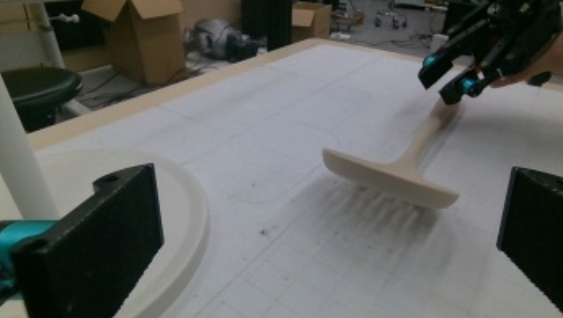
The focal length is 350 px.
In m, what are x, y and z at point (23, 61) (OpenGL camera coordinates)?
(-1.200, 0.456, -1.668)

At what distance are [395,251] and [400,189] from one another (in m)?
0.04

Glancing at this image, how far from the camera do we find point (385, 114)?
433 mm

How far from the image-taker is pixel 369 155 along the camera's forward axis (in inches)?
13.68

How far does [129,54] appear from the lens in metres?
2.25

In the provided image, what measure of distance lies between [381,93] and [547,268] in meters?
0.44

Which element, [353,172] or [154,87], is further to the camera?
[154,87]

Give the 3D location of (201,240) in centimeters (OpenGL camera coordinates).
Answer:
(-5.2, -5.3, -23.2)

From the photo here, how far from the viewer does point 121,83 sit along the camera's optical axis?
7.592ft

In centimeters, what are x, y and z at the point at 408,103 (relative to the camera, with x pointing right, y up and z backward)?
(16.9, 7.4, -46.4)

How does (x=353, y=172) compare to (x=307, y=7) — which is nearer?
(x=353, y=172)

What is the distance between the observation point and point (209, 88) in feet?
1.63

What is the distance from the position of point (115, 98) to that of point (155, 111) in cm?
189.3

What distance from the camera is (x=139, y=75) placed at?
2.29m

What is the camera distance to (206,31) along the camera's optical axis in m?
2.60

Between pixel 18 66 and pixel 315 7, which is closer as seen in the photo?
pixel 18 66

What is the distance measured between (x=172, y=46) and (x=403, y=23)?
105.03 inches

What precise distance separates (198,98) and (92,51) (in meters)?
2.43

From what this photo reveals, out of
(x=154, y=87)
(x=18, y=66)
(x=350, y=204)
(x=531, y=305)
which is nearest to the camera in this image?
(x=531, y=305)

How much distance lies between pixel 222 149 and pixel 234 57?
7.905 feet

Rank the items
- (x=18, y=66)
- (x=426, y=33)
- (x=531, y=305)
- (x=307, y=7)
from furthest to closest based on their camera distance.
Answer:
(x=426, y=33) → (x=307, y=7) → (x=18, y=66) → (x=531, y=305)

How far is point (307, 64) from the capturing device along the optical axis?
599 mm

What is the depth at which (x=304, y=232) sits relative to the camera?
252 mm
